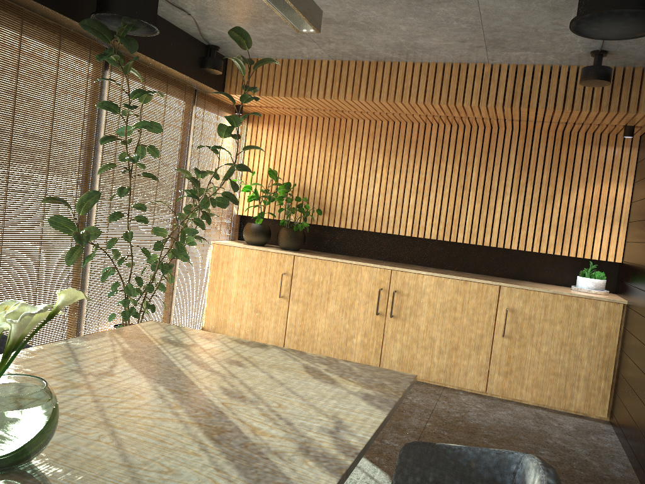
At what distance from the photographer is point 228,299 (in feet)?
23.8

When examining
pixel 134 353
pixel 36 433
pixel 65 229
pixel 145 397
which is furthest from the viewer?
pixel 65 229

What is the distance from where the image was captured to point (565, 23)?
4394 millimetres

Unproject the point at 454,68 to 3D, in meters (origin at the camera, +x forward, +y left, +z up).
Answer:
(5.76, -1.36, 1.79)

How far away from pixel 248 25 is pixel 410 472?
4.39 meters

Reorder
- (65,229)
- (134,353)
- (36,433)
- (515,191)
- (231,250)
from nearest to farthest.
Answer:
1. (36,433)
2. (134,353)
3. (65,229)
4. (515,191)
5. (231,250)

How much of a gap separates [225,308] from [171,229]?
4.54ft

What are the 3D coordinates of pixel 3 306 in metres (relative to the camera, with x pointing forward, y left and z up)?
(1.72, 0.98, -0.20)

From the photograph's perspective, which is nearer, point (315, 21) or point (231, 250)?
point (315, 21)

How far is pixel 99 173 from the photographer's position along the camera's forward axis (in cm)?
484

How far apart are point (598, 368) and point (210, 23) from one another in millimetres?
5272

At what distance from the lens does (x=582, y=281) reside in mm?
6197

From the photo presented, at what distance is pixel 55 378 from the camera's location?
2.44 meters

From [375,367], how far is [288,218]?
455cm

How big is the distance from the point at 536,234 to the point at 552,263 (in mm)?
441

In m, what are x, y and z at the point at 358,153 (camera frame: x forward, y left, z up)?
(7.29, -0.47, 1.15)

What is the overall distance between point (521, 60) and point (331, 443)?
4.59m

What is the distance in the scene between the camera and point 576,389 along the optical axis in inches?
232

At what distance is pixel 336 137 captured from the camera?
24.2ft

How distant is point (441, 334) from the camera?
6.35 m

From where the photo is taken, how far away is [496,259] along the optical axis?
6.91 m

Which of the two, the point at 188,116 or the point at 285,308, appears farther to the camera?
the point at 285,308

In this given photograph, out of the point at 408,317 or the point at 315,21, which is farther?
the point at 408,317
